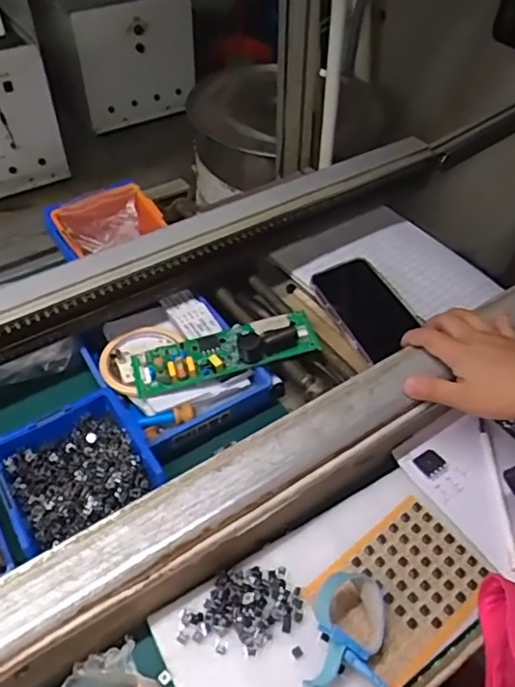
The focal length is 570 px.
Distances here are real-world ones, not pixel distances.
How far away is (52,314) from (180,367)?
0.135 meters

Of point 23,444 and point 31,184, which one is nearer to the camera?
point 23,444

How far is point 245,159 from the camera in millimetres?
1157

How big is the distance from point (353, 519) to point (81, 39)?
2.600 m

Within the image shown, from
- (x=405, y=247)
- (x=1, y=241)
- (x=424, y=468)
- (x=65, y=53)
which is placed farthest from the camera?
(x=65, y=53)

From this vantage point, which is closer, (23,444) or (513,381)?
(513,381)

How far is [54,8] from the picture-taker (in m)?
2.462

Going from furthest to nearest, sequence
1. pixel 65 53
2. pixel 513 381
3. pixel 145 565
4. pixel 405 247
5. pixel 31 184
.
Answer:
pixel 65 53, pixel 31 184, pixel 405 247, pixel 513 381, pixel 145 565

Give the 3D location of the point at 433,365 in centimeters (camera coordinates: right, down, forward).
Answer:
(15.2, 1.9, 49.6)

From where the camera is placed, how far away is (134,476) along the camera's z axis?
501mm

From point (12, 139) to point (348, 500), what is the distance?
2.077 meters

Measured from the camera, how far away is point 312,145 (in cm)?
97.6

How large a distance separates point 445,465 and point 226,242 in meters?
0.333

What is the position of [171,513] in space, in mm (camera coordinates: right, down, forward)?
(-60, 118, 402)

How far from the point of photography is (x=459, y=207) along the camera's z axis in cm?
115.4

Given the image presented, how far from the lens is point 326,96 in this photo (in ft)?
3.224

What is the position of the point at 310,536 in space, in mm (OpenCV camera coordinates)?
(42, 151, 451)

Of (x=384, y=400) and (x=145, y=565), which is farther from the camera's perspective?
(x=384, y=400)

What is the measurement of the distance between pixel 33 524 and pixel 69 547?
100 millimetres

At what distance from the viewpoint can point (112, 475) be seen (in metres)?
0.505

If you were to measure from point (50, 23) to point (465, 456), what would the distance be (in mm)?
2686

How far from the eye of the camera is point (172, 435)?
55.4 centimetres

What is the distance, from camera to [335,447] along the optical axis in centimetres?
44.0
